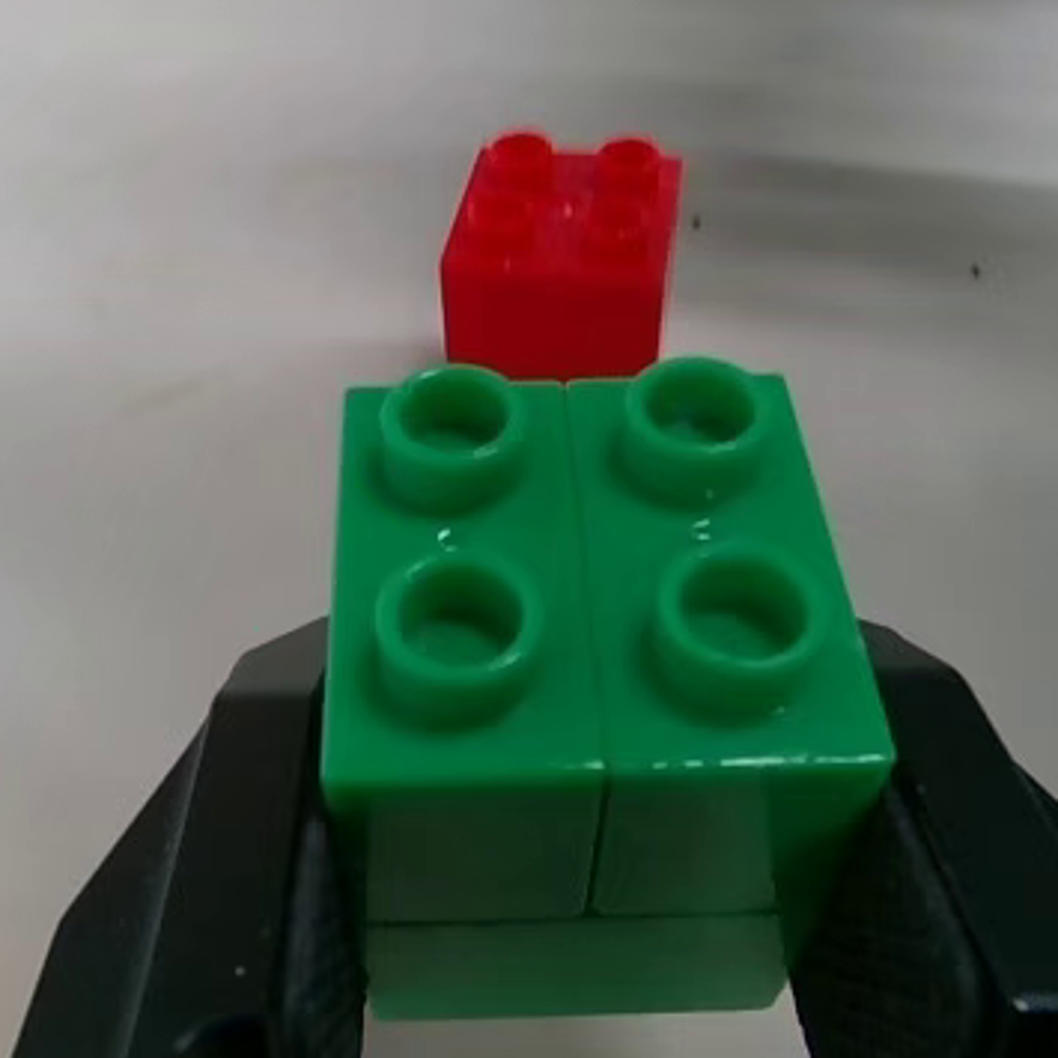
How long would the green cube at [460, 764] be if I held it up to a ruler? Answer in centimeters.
Roughly 4cm.
